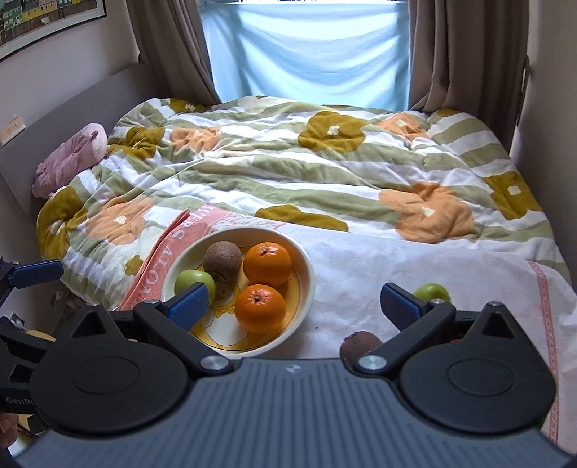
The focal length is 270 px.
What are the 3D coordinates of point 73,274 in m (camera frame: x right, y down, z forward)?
(-0.731, 0.181, 0.669)

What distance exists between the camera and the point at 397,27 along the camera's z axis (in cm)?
104.6

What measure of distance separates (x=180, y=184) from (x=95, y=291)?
1.604 feet

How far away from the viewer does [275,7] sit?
1.122m

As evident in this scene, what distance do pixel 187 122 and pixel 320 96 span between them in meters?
0.756

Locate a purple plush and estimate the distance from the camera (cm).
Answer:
(70, 158), 79.9 cm

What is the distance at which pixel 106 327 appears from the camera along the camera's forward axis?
65 mm

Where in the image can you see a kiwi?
[223,260]

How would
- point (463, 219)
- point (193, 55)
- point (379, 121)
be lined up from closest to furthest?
point (463, 219)
point (379, 121)
point (193, 55)

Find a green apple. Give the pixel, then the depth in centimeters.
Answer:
(431, 292), 27.3 centimeters

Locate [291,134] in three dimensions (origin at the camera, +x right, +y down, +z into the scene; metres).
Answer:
(0.002, -0.341, 1.017)

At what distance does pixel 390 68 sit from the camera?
4.018ft

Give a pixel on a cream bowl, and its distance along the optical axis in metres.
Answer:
(307, 274), 0.333 metres

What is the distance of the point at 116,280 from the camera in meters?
0.638

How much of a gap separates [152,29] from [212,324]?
1.644 metres

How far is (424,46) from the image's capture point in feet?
2.956

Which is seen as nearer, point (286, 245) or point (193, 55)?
point (286, 245)

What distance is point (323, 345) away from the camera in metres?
0.290

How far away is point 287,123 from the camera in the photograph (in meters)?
1.075

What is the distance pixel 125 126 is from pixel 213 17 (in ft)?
2.743

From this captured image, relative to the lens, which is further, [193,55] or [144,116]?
[193,55]
